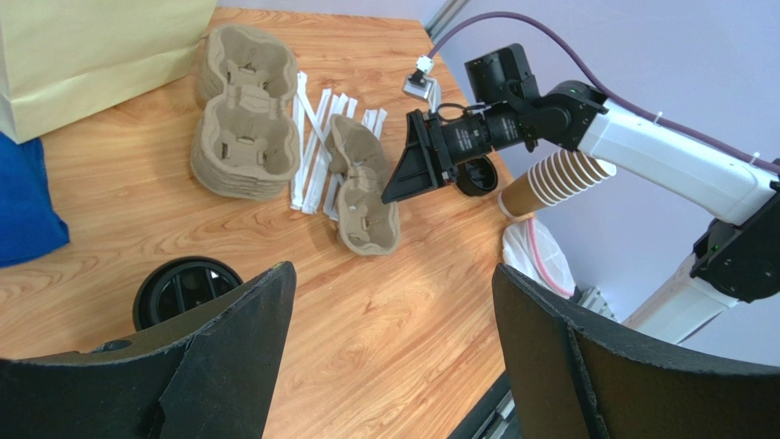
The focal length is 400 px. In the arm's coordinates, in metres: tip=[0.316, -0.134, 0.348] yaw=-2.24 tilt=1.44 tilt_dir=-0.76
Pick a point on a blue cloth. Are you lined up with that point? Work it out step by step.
Blue cloth: pixel (33, 230)
Going straight down, the gripper lands at: (210, 387)
Offset right in the picture ≈ -0.176 m
Offset up in the picture ≈ 0.105 m
Picture right, in the arm's axes = (cos(yaw), sin(yaw)) = (cos(-2.24), sin(-2.24)) = (-0.620, -0.784)
Picture up, in the arm's axes = (-sin(yaw), cos(yaw)) = (0.784, -0.620)
Move = offset right × picture right + offset up × picture up = -0.176 × (-0.620, -0.784) + 0.105 × (0.784, -0.620) = (0.191, 0.073) m
New position = tip + move = (0.316, -0.134) + (0.191, 0.073) = (0.507, -0.061) m
Length of the move = √(0.191² + 0.073²) = 0.204 m
Lined up (within 0.02 m)? 0.204 ≥ 0.02, so no
